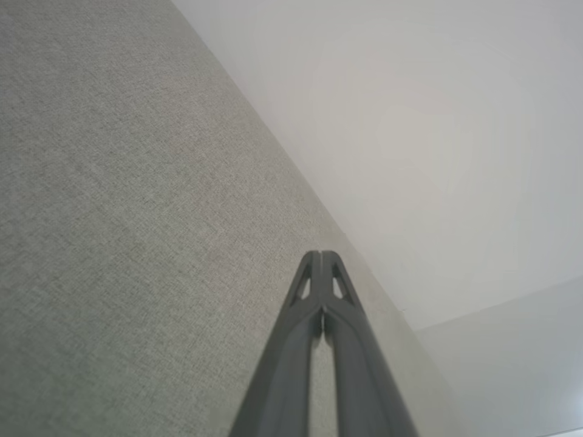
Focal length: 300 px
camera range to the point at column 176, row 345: 7 in
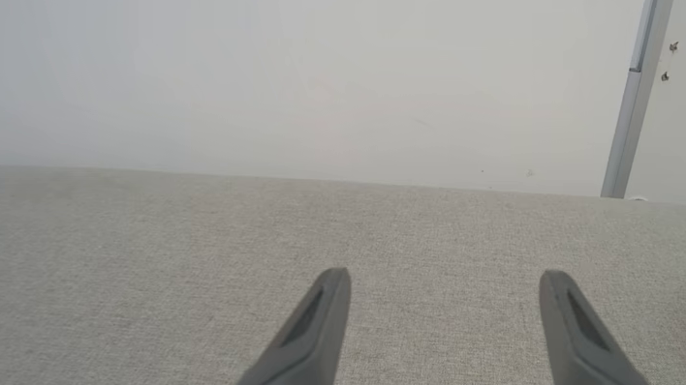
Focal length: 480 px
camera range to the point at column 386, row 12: 22 in
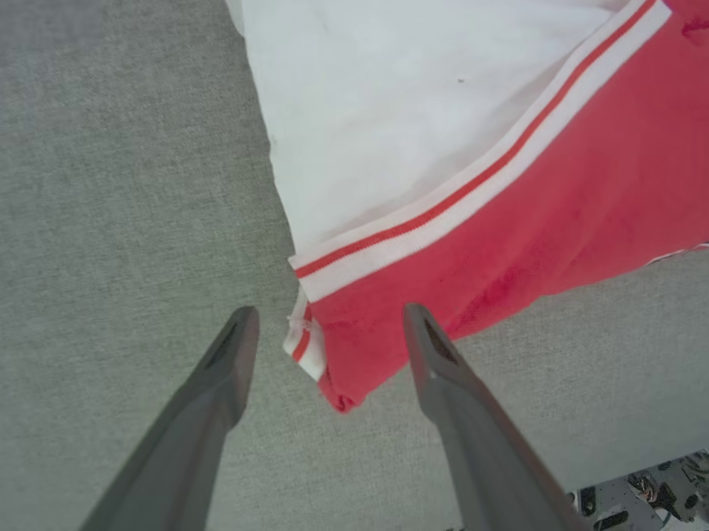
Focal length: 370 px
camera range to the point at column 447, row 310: 5 in
